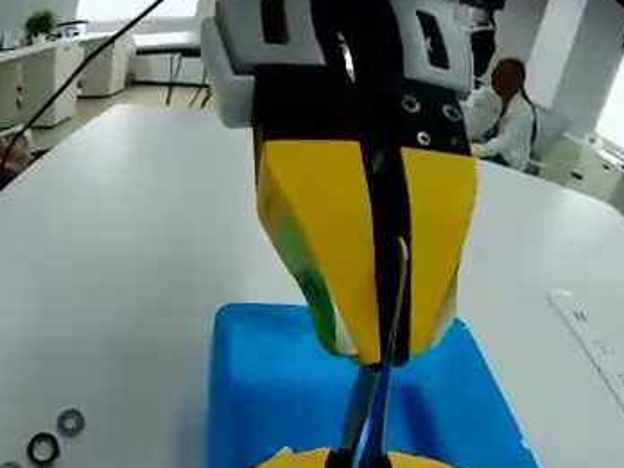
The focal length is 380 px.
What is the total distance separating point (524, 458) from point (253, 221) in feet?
0.901

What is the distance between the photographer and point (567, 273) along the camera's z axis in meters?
0.371

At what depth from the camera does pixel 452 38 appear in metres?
0.101

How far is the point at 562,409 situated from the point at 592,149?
3323mm

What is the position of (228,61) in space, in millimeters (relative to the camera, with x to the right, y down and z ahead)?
(-21, -43, 85)

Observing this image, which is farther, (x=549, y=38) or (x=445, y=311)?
(x=549, y=38)

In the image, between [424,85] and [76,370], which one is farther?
[76,370]

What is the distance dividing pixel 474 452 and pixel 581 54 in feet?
14.294

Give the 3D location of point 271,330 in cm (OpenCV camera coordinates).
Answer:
(-1.9, 4.3, 16.6)

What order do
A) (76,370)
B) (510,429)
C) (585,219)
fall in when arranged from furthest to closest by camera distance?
(585,219) > (76,370) > (510,429)

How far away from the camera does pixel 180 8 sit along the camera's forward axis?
3577 millimetres

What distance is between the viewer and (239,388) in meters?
0.175

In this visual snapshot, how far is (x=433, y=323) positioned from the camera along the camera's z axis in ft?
0.251

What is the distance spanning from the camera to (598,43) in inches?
110.77

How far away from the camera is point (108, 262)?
0.249m

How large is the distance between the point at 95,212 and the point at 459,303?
32.1cm

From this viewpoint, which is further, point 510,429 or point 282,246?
point 510,429

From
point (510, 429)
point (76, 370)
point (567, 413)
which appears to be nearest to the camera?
point (510, 429)

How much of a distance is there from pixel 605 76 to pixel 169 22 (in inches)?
191.76

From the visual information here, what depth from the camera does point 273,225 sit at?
0.087m

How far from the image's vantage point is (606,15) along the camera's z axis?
8.580 feet

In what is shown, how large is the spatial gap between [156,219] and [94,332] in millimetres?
133

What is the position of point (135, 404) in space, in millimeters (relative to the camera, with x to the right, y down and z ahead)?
(-91, 81, 161)
